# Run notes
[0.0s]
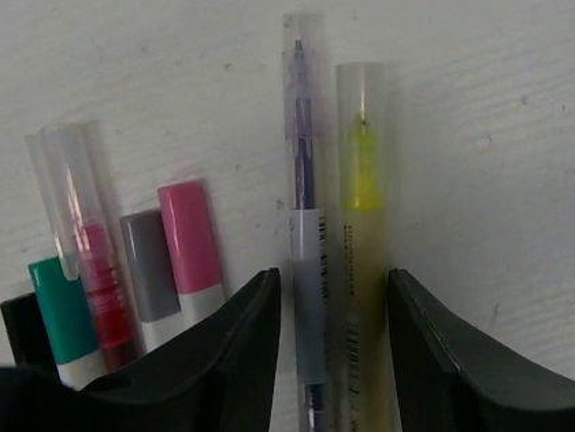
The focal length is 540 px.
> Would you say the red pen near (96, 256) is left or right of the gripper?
Measured against the claw, the red pen near (96, 256) lies left.
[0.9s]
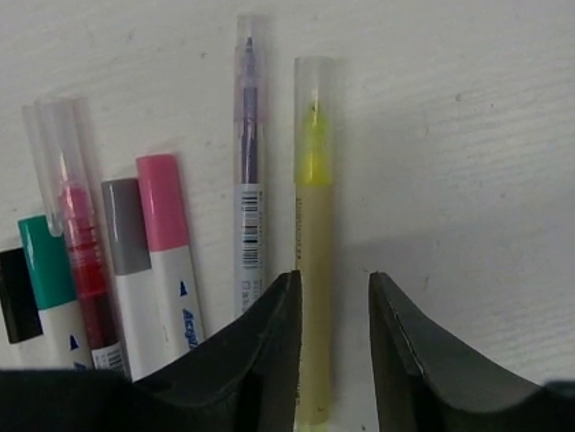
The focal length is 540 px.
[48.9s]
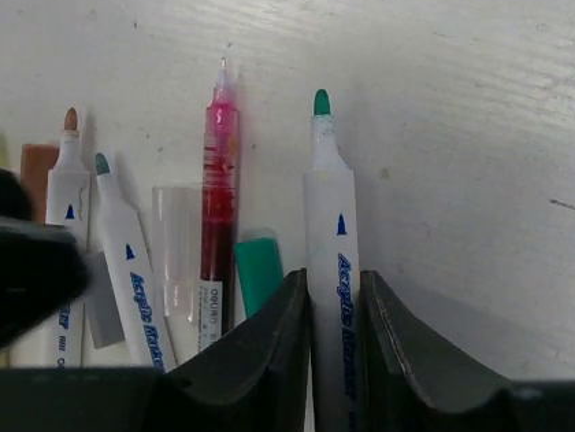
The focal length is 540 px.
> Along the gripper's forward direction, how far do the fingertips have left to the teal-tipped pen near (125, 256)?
To be level with the teal-tipped pen near (125, 256), the gripper must still advance 0.014 meters.
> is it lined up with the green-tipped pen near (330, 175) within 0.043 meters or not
yes
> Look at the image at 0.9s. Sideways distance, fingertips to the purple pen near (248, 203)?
The lateral move that lines the hand up with the purple pen near (248, 203) is 0.028 meters left.
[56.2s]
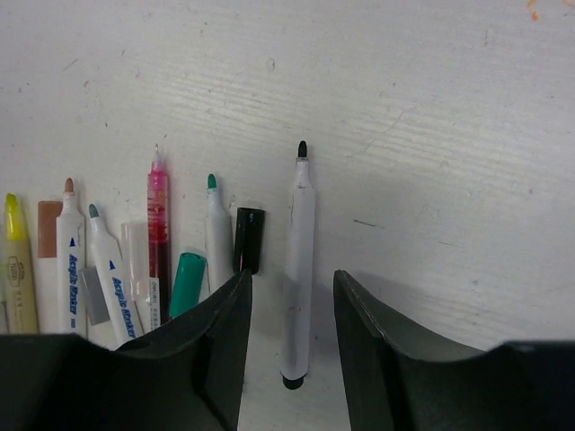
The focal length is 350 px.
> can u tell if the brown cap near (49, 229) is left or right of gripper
Measured against the claw, the brown cap near (49, 229) lies left.
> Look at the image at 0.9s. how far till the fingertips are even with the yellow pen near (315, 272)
The approach depth from the fingertips to the yellow pen near (315, 272) is about 0.009 meters.
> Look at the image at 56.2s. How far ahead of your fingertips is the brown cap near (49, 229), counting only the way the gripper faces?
Ignoring sideways offset, the brown cap near (49, 229) is ahead of the fingertips along the gripper's pointing direction by 0.036 meters.
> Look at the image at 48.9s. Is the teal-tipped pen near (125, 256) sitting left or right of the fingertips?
Relative to my fingers, the teal-tipped pen near (125, 256) is on my left.
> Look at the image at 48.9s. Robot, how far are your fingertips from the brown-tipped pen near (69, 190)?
The brown-tipped pen near (69, 190) sits 0.093 meters from the gripper's fingertips.
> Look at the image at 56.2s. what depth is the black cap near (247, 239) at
The black cap near (247, 239) appears at a camera distance of 0.165 meters.
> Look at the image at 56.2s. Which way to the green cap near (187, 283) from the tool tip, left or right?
Relative to the end effector, the green cap near (187, 283) falls on the left.
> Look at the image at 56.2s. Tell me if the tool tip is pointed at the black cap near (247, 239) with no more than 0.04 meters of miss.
yes
